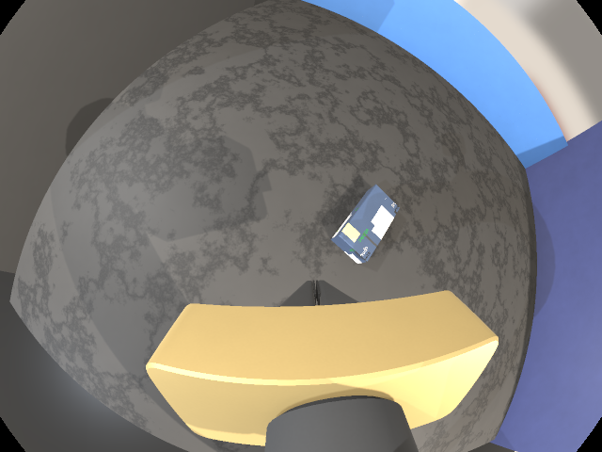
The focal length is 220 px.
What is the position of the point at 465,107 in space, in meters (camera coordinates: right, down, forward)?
(0.474, -0.341, 0.452)

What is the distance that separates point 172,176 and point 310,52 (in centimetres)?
33.4

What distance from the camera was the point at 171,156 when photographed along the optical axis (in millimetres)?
214

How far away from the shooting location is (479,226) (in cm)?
32.2

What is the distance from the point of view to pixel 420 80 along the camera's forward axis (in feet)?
1.342

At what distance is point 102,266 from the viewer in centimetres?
16.5

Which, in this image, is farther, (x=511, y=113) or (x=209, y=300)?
(x=511, y=113)

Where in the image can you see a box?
(366, 225)

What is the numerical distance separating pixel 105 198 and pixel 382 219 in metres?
0.317

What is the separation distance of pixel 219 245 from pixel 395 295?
0.206 m

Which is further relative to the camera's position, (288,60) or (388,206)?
(288,60)

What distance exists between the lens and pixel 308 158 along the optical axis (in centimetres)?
25.7

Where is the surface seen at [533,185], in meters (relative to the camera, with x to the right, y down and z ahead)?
(0.855, -0.150, 0.479)

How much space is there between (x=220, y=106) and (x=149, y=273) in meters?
0.217

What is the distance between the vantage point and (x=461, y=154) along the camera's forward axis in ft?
1.190

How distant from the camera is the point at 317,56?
324mm

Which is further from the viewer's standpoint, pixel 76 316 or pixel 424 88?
pixel 424 88

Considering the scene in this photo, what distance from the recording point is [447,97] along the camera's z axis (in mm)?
429
